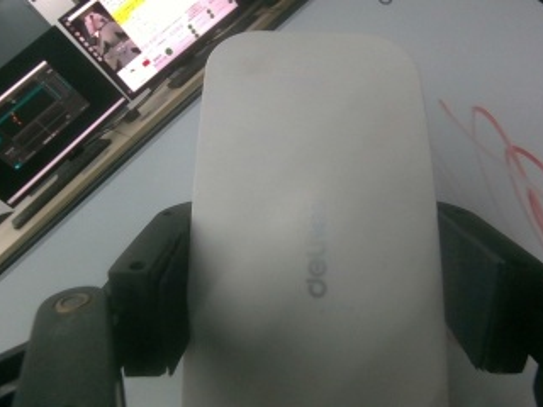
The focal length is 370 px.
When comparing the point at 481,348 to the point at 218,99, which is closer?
the point at 481,348

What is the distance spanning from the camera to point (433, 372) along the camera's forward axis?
0.256 feet

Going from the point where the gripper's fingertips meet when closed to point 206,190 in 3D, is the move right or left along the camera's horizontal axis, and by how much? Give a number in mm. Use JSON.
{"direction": "left", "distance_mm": 26}

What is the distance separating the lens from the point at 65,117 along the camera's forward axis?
1.45 meters

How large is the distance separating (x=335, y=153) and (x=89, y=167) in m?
1.38

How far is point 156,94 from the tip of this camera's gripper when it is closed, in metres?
1.55

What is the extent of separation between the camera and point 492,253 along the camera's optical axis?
0.07 m

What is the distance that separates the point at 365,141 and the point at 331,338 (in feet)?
0.15

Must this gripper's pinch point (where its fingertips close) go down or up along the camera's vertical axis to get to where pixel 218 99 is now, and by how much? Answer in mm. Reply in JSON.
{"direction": "up", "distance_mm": 34}

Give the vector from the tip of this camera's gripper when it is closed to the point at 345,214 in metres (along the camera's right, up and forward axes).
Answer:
(0.006, 0.005, -0.028)

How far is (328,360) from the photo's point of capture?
0.257ft

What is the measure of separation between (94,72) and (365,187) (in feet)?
5.27

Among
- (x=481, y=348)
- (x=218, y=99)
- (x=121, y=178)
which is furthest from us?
(x=121, y=178)

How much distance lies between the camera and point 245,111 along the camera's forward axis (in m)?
0.09

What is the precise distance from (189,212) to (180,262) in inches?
0.62

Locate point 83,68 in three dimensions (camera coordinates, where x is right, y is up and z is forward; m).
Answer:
(-0.720, 0.519, 1.414)

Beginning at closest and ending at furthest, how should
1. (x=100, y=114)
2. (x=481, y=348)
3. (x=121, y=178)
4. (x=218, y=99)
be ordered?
(x=481, y=348), (x=218, y=99), (x=121, y=178), (x=100, y=114)

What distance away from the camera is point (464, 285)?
0.256 feet

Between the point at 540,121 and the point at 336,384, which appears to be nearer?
the point at 336,384

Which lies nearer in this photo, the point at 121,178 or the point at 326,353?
the point at 326,353

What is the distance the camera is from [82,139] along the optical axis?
4.953 feet

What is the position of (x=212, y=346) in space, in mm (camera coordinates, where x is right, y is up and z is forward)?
(-13, -31, 80)

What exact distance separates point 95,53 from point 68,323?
160.2 cm

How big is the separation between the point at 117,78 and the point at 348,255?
1.60m

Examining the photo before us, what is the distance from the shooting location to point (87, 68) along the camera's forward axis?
1419 mm

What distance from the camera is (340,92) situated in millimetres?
94

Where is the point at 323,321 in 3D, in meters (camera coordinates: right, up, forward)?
(0.011, -0.026, 0.080)
